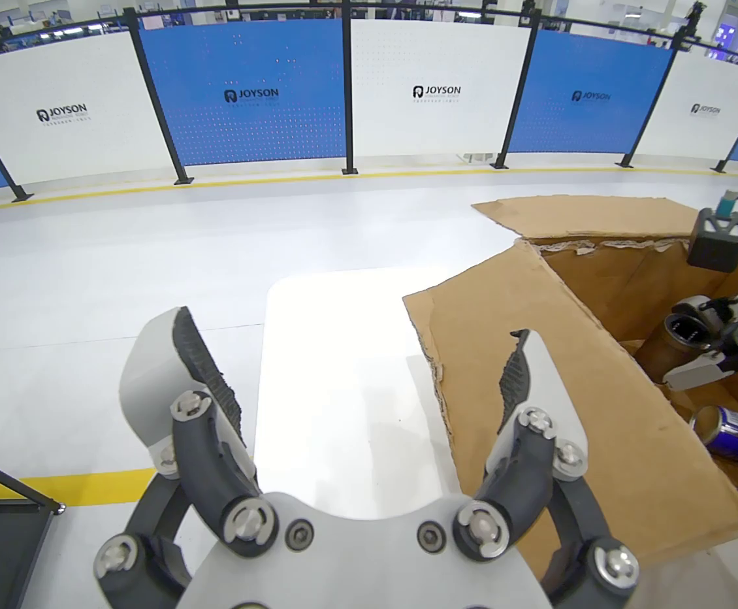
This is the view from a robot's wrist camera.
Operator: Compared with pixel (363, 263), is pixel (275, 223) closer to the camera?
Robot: no
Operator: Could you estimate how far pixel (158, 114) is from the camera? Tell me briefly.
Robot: 228 centimetres.
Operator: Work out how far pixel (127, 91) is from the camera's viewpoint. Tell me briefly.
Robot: Roughly 215 centimetres from the viewpoint.
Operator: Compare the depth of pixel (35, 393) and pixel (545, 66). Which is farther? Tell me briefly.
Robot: My answer is pixel (545, 66).
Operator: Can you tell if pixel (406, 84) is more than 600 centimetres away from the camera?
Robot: no
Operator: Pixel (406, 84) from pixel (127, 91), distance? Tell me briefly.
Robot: My estimate is 208 centimetres.
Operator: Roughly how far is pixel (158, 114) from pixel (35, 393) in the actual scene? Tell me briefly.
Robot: Best guess: 216 centimetres.
